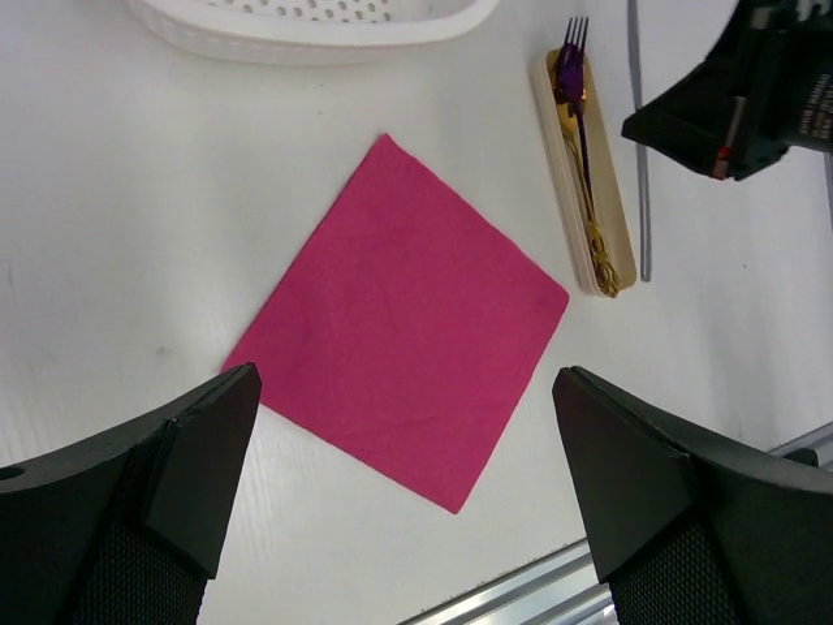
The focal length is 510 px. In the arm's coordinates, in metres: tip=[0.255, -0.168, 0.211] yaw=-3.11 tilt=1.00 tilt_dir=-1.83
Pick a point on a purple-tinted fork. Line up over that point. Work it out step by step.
Purple-tinted fork: at (572, 65)
Where the gripper would land: (283, 362)
Error right in the image ≈ 0.213 m
Error up in the image ≈ 0.229 m
Image right, in the arm's axes = (cos(yaw), sin(yaw)) = (cos(-3.11), sin(-3.11)) = (-1.000, -0.032)
Image up, in the arm's axes = (-sin(yaw), cos(yaw)) = (0.032, -1.000)
Move = error right × image right + error up × image up = 0.213 × (-1.000, -0.032) + 0.229 × (0.032, -1.000) = (-0.206, -0.236) m
Goal = tip + move = (0.255, -0.168) + (-0.206, -0.236) = (0.049, -0.404) m
Distance to move = √((-0.206)² + (-0.236)²) = 0.313 m
Lined up to begin with (within 0.02 m)? 0.313 ≥ 0.02, so no
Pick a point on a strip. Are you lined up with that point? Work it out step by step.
Strip: at (644, 222)
Where the gripper would land: (283, 362)
Error right in the image ≈ 0.321 m
Error up in the image ≈ 0.122 m
Image right, in the arm's axes = (cos(yaw), sin(yaw)) = (cos(-3.11), sin(-3.11)) = (-1.000, -0.032)
Image up, in the arm's axes = (-sin(yaw), cos(yaw)) = (0.032, -1.000)
Move = error right × image right + error up × image up = 0.321 × (-1.000, -0.032) + 0.122 × (0.032, -1.000) = (-0.317, -0.132) m
Goal = tip + move = (0.255, -0.168) + (-0.317, -0.132) = (-0.062, -0.300) m
Distance to move = √((-0.317)² + (-0.132)²) = 0.343 m
Lined up (within 0.02 m)? 0.343 ≥ 0.02, so no
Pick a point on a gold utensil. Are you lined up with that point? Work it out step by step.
Gold utensil: at (594, 222)
Where the gripper would land: (283, 362)
Error right in the image ≈ 0.250 m
Error up in the image ≈ 0.112 m
Image right, in the arm's axes = (cos(yaw), sin(yaw)) = (cos(-3.11), sin(-3.11)) = (-1.000, -0.032)
Image up, in the arm's axes = (-sin(yaw), cos(yaw)) = (0.032, -1.000)
Move = error right × image right + error up × image up = 0.250 × (-1.000, -0.032) + 0.112 × (0.032, -1.000) = (-0.246, -0.120) m
Goal = tip + move = (0.255, -0.168) + (-0.246, -0.120) = (0.009, -0.288) m
Distance to move = √((-0.246)² + (-0.120)²) = 0.274 m
Lined up (within 0.02 m)? 0.274 ≥ 0.02, so no
